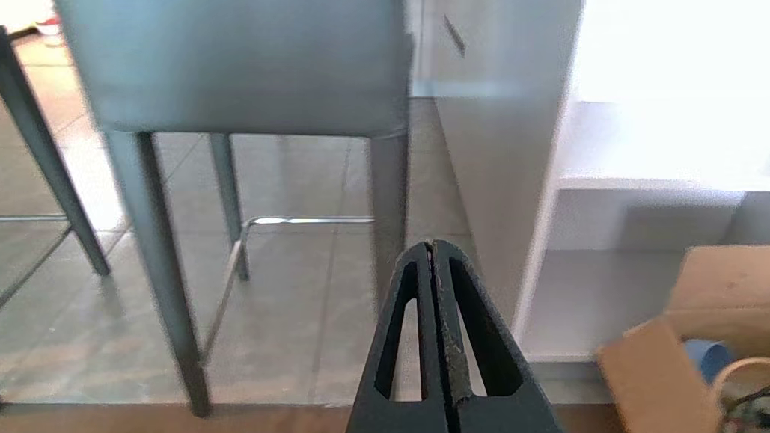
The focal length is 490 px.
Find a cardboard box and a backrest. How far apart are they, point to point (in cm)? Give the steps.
Cardboard box: pixel (747, 290), depth ≈ 78.8 cm
Backrest: pixel (212, 66), depth ≈ 54.6 cm
Difference across the image ≈ 82.8 cm
Depth difference = 78.8 - 54.6 = 24.2 cm
Total distance = √(difference across the image² + depth difference²) = √(82.8² + 24.2²) = 86.3 cm
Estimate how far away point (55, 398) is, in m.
0.931
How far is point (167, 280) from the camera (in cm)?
73.3
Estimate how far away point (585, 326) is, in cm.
93.4
